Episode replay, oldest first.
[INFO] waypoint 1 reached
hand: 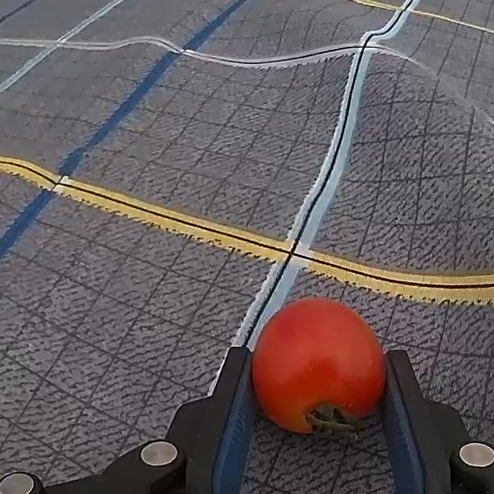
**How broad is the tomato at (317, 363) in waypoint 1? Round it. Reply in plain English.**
It measures about 0.03m.

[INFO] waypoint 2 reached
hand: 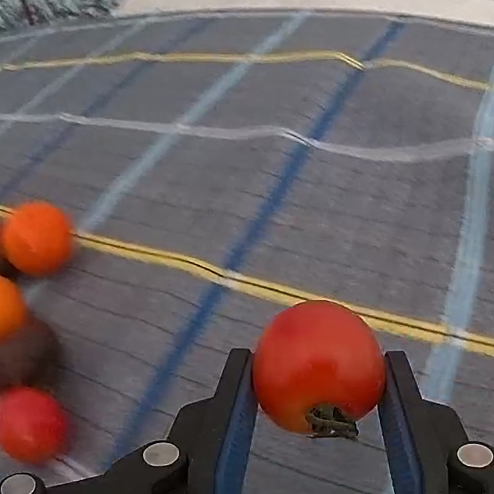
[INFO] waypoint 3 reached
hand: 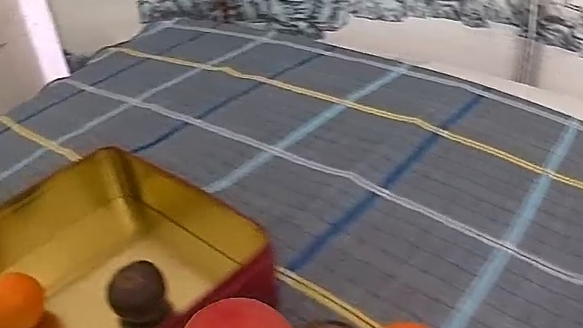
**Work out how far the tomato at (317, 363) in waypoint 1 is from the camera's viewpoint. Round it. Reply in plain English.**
Roughly 0.10m from the viewpoint.

